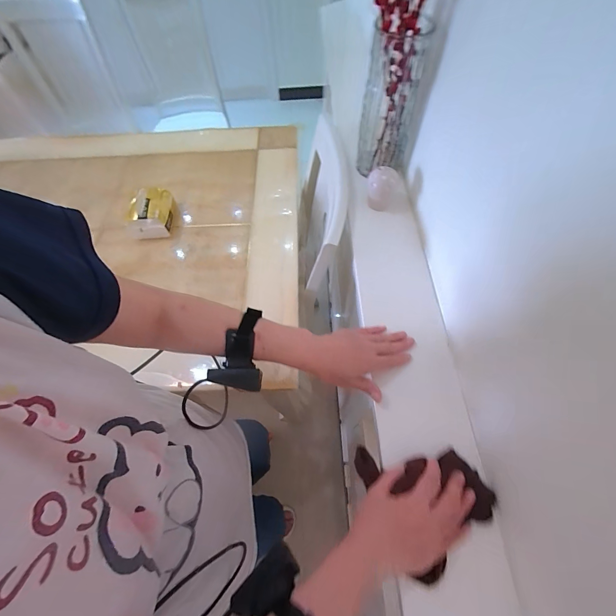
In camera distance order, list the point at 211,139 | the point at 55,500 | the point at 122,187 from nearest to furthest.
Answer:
1. the point at 55,500
2. the point at 122,187
3. the point at 211,139

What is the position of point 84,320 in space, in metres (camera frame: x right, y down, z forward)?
(-0.194, 0.011, 0.260)

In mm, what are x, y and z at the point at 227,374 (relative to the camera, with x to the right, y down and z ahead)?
(-107, 88, 398)

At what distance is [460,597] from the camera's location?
369 millimetres

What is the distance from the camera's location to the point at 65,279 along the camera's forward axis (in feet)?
0.819

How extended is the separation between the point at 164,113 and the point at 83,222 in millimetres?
2077

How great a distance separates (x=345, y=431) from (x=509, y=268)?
813mm

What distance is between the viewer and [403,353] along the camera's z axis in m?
0.464

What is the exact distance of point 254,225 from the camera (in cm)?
78.8

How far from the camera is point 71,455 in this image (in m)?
0.221

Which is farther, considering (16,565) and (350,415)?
(350,415)

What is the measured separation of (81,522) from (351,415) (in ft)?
3.580

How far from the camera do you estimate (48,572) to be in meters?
0.181

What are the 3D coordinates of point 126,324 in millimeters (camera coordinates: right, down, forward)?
(-207, 19, 342)

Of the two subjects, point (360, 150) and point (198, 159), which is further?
point (198, 159)

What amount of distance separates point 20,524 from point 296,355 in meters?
0.278

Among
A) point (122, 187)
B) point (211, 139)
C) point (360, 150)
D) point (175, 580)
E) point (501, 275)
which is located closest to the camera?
point (175, 580)

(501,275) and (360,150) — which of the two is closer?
(360,150)

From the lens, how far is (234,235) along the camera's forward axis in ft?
2.580

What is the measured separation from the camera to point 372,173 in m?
0.586

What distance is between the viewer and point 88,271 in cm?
27.8

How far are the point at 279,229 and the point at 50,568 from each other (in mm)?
709

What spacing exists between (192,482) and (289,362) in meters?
0.193
